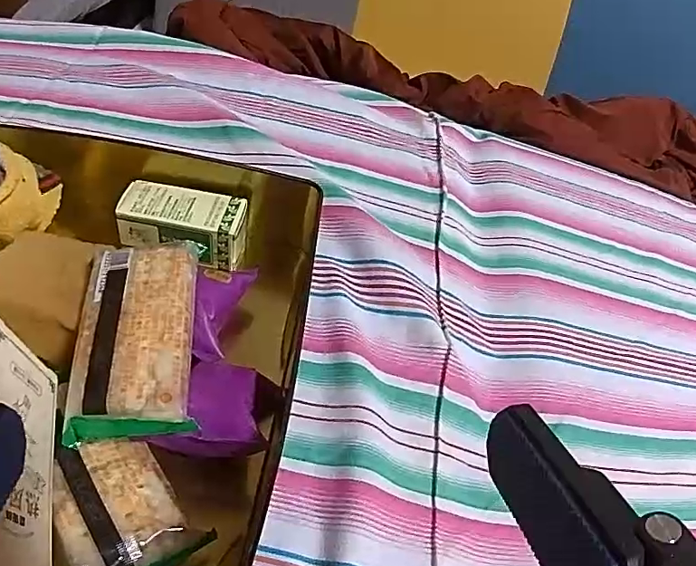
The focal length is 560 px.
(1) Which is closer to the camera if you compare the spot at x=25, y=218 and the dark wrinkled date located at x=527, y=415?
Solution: dark wrinkled date not visible
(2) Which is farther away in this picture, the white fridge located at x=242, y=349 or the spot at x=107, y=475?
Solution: not visible
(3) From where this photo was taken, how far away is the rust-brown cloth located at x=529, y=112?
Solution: roughly 51.1 centimetres
